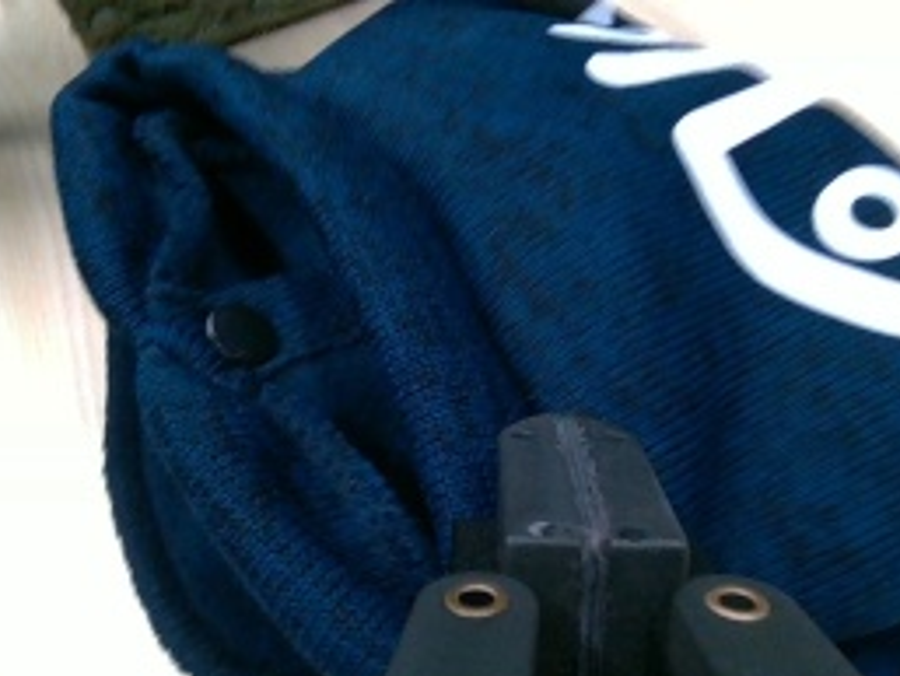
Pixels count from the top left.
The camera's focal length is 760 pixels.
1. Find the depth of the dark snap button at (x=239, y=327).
about 115 mm
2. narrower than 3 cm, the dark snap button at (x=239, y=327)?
yes
